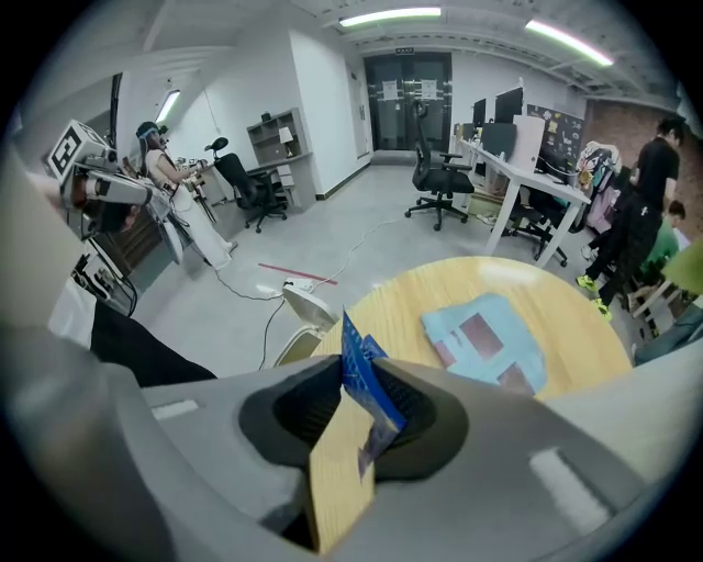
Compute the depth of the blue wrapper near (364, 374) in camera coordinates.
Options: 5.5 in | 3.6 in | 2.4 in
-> 3.6 in
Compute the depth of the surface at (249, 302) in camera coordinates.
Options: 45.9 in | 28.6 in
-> 45.9 in
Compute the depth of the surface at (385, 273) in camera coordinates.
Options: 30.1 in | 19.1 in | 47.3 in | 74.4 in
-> 47.3 in
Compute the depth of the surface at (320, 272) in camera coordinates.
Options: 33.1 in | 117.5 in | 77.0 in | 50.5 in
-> 50.5 in
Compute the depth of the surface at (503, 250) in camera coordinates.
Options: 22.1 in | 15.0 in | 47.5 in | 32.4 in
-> 47.5 in
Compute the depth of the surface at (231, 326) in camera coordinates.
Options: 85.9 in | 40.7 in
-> 40.7 in
